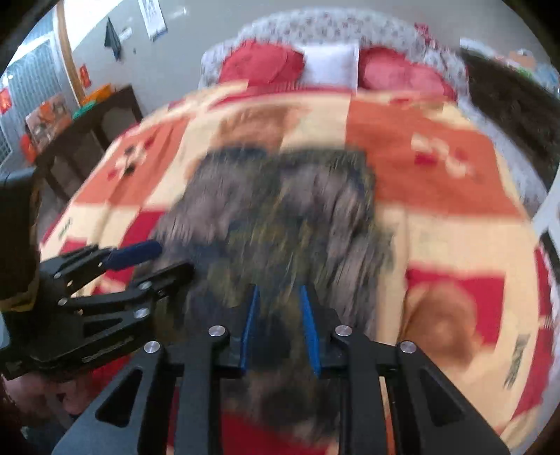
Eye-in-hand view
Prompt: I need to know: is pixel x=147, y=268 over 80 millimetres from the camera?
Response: yep

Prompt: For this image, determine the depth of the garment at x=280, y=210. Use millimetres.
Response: 189 millimetres

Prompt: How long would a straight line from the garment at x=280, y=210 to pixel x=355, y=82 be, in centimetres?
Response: 79.3 centimetres

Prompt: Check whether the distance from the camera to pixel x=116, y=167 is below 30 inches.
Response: yep

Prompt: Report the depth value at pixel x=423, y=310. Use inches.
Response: 6.8 inches

